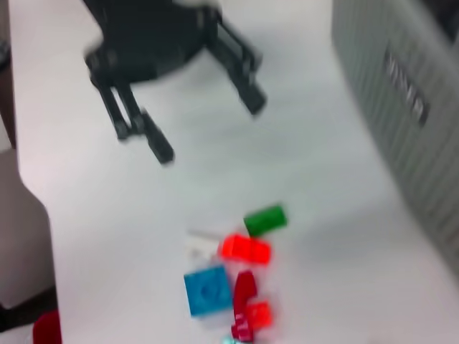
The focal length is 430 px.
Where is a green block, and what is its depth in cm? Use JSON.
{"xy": [268, 218], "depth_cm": 34.0}
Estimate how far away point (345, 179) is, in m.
0.357
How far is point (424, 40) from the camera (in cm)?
22.4
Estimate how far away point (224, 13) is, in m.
0.467
